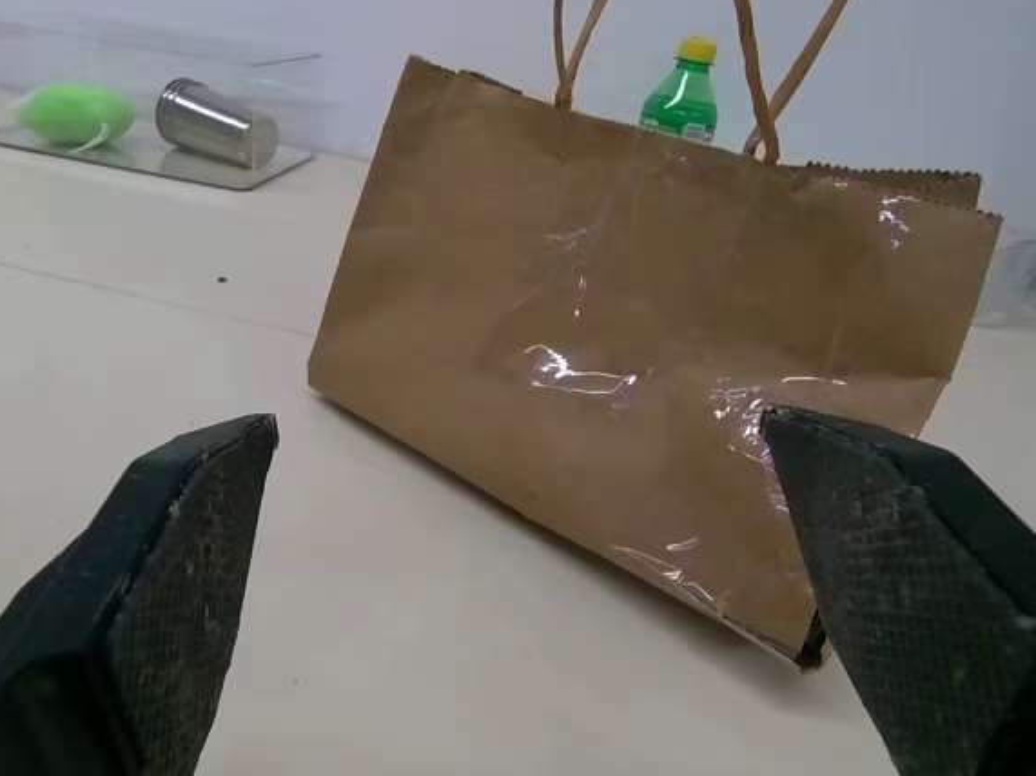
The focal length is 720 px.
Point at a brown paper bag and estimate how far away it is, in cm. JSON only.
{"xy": [646, 325], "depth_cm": 23.5}
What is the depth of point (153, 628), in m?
0.064
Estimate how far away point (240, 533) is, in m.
0.088
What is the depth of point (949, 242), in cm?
18.6
